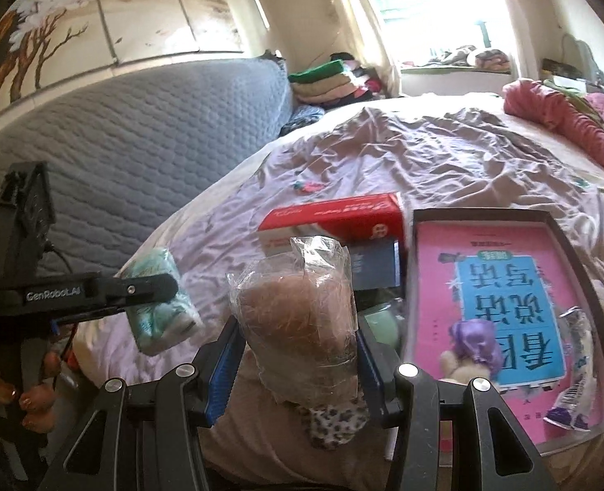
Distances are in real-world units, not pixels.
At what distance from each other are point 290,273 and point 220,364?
0.04 m

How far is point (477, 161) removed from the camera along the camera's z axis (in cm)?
47.0

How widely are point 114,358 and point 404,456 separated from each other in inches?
16.27

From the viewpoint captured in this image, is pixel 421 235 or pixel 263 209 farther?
pixel 263 209

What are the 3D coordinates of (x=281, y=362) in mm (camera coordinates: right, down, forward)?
(-8, 48, 97)

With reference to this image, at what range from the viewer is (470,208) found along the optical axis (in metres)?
0.29

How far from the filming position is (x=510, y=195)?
326 mm

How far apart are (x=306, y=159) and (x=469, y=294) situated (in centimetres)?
61.2

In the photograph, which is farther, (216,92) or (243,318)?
(216,92)

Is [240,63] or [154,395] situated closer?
[154,395]

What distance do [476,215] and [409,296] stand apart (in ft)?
0.59

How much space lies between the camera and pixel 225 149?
0.98m

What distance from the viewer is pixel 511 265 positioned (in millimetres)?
228

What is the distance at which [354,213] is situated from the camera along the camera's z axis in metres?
0.28

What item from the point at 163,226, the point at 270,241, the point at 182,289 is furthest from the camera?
the point at 163,226

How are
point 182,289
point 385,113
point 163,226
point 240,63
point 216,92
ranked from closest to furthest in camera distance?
point 182,289
point 163,226
point 385,113
point 216,92
point 240,63

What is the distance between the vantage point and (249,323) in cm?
9.7

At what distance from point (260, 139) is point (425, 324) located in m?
1.21

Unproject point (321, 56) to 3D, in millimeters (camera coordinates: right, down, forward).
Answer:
(217, -2037, 2188)

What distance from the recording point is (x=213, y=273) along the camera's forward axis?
39.2 cm

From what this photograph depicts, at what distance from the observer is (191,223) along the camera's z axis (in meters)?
0.58

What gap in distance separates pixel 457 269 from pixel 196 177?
2.738 ft

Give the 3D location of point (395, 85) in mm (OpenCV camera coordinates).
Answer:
(924, -1598, 2049)
